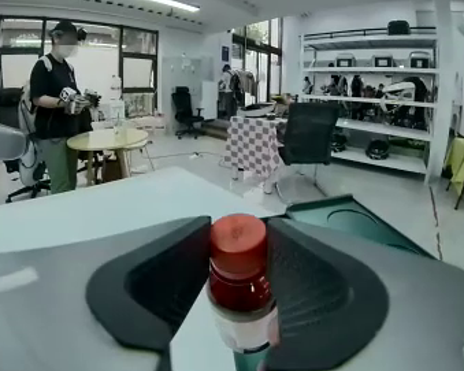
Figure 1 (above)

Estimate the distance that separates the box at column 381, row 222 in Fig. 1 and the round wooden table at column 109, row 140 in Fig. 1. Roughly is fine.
1.6 metres
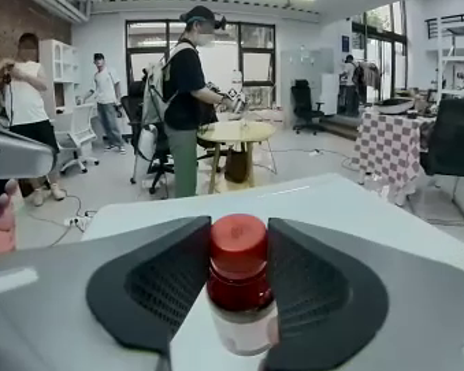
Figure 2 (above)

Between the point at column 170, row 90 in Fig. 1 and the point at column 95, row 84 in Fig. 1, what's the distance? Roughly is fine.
1.7 metres
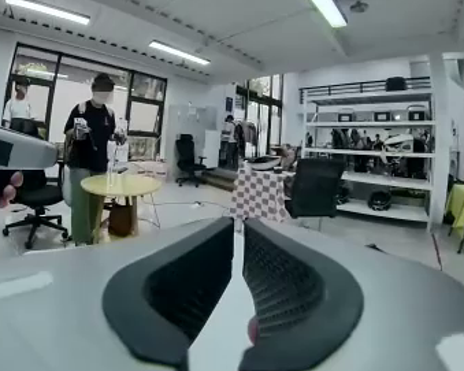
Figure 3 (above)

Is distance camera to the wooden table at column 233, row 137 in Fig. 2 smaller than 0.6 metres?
no
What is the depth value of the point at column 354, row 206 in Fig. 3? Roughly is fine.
3.0 metres
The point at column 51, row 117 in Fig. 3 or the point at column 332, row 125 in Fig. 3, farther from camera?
the point at column 51, row 117 in Fig. 3
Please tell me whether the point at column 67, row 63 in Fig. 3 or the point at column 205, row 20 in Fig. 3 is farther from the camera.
the point at column 67, row 63 in Fig. 3
